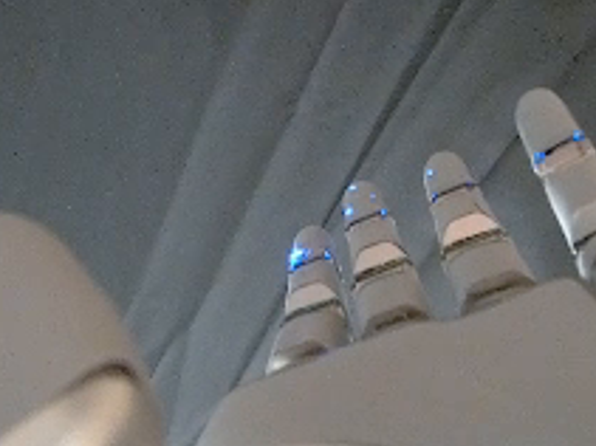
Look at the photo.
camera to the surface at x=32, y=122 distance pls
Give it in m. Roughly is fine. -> 0.76 meters
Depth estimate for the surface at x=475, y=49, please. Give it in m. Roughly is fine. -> 0.55 meters
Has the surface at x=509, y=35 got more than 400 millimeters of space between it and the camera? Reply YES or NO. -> YES
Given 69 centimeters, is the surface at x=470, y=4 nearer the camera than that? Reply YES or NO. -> YES
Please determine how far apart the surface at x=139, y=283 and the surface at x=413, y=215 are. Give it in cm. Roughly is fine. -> 35 centimeters
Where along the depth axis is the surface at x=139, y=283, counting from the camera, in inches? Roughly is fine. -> 30 inches
